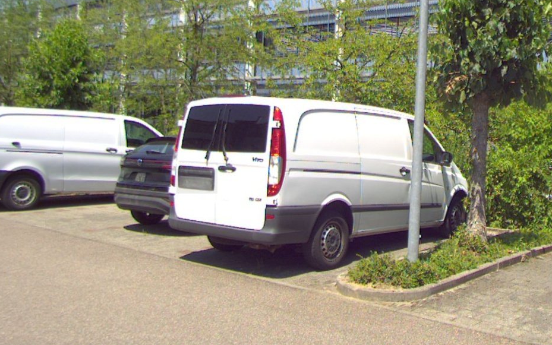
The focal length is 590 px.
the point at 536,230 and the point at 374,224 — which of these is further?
the point at 536,230

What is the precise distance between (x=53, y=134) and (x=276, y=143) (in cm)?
753

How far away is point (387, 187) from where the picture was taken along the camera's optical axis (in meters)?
7.48

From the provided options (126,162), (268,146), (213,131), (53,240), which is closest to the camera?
(268,146)

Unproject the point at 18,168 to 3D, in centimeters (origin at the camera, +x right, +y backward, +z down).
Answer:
(-479, -1203, -10)

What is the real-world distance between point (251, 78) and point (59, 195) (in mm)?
18559

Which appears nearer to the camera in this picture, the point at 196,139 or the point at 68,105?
the point at 196,139

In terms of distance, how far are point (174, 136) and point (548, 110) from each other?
7008 mm

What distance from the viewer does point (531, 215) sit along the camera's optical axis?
9.51 meters

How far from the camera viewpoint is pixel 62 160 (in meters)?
12.3

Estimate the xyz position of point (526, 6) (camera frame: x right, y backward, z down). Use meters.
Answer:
(2.98, -6.55, -1.90)

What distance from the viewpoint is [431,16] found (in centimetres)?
660

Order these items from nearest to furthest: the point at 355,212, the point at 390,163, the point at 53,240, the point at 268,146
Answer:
the point at 268,146
the point at 355,212
the point at 390,163
the point at 53,240

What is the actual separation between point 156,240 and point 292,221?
2.63 metres

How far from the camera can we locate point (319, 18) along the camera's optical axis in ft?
91.3

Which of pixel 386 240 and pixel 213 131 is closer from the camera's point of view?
pixel 213 131

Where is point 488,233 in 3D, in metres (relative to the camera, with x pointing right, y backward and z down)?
(2.95, -7.84, 0.82)

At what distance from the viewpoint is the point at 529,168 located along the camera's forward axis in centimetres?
949

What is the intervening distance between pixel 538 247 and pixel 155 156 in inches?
220

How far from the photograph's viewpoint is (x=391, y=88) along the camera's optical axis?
14961 mm

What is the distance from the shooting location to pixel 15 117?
38.6ft

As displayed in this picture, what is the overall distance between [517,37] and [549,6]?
1.62 feet

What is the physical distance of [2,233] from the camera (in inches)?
343
